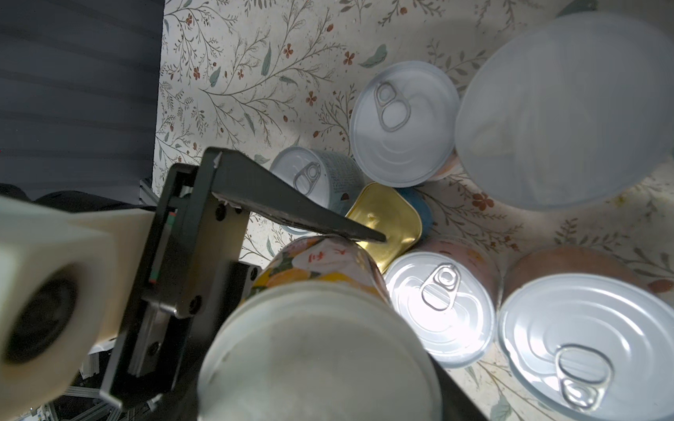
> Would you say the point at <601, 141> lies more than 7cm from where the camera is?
Yes.
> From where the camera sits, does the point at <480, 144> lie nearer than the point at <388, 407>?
No.
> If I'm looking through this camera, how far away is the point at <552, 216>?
About 19.3cm.
